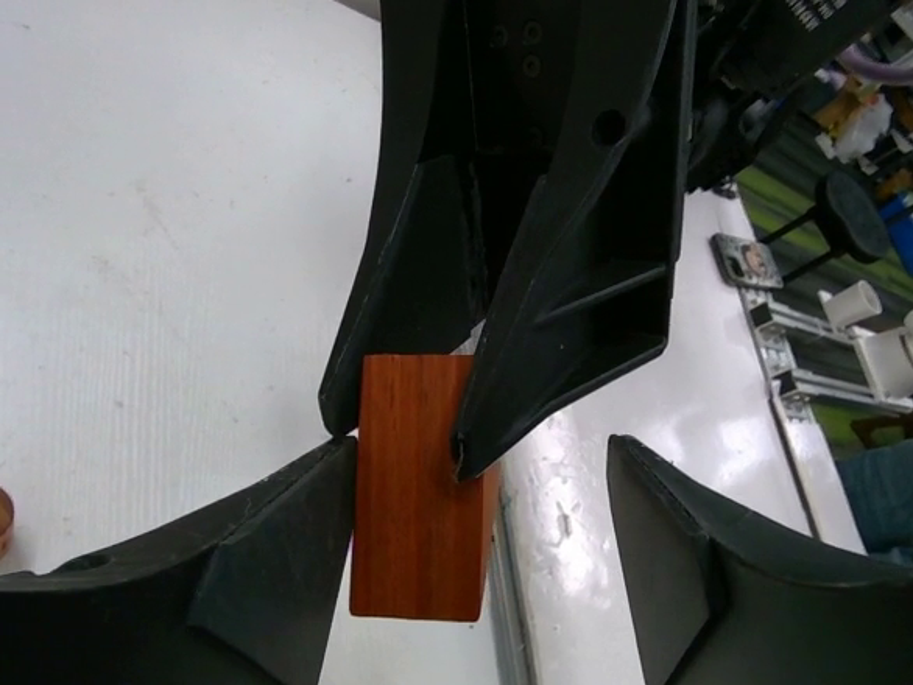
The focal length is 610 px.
How far must the arm move sideways so the gripper is aligned with the block at column 418, row 488? -> That's 0.5 inches left.
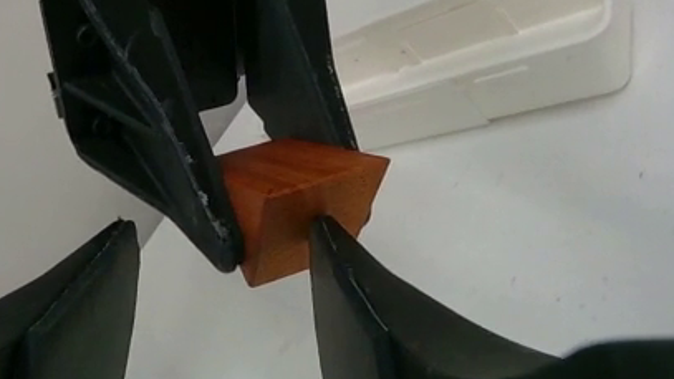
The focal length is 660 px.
How far must the arm move sideways so the gripper is aligned with the block at column 302, row 194? -> That's 0.7 inches right.
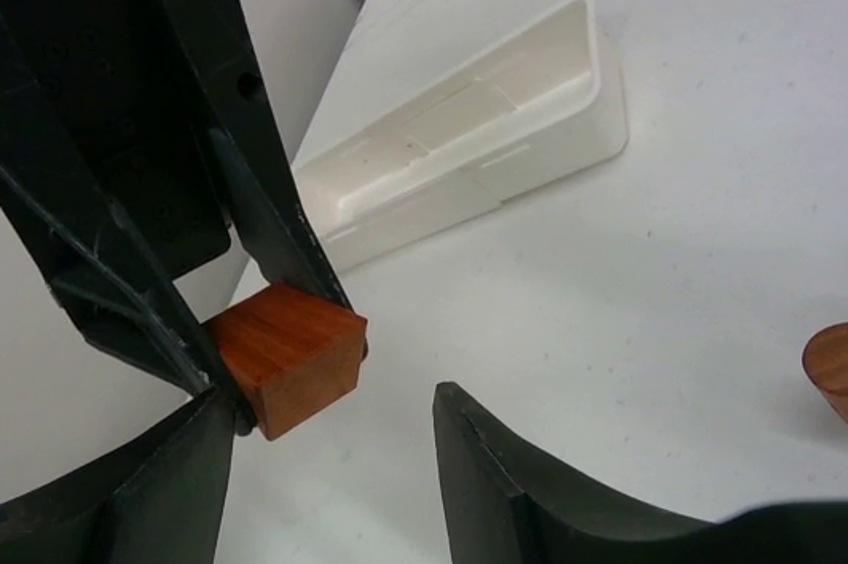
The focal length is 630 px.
How far must the arm move sideways so the gripper is aligned with the long white tray at column 544, row 90? -> That's 5.6 inches right.
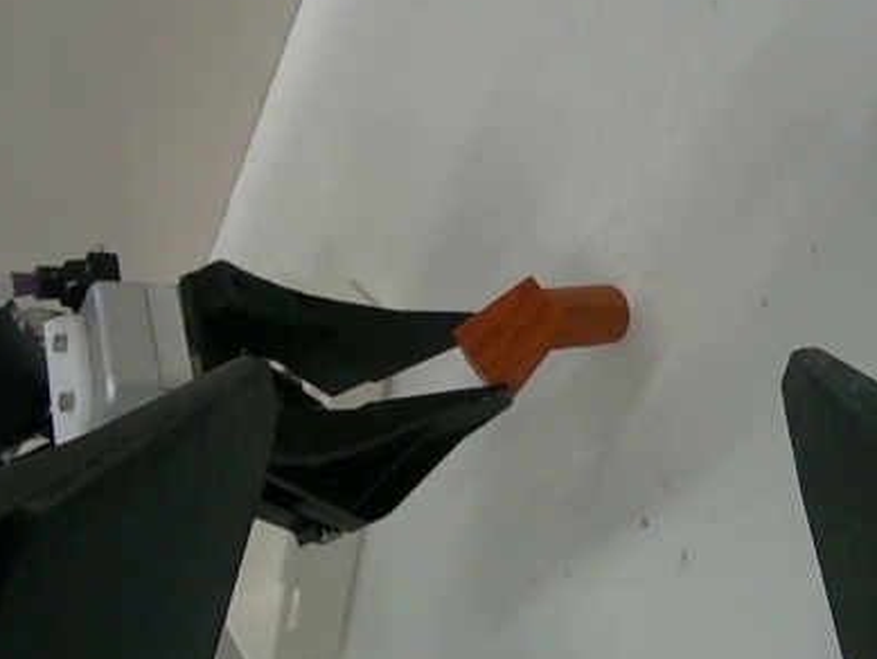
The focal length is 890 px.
How far must the arm move sideways so the gripper is aligned with the cylinder at column 589, row 312? -> That's 0.8 inches right.
